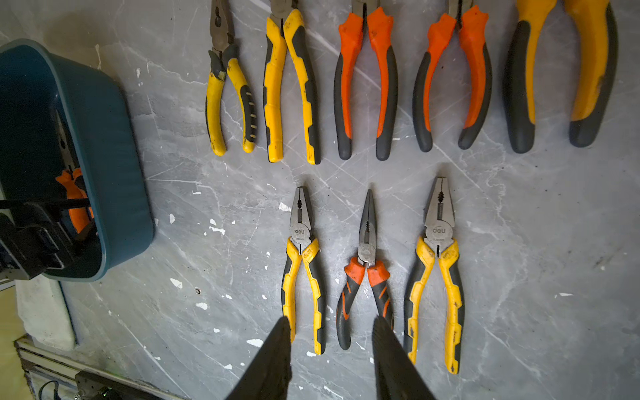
- Listing them left to right as the camera sees them, which should I name first, the orange pliers seen at (374, 17) or the yellow-handled pliers seen at (225, 65)?
A: the orange pliers
B: the yellow-handled pliers
- B
- Suppose wrapping paper unrolled sideways across the frame reached the orange pliers seen at (374, 17) first and the yellow-handled pliers seen at (225, 65) second. Which edge, left or right, did it start at?
A: right
B: left
- A
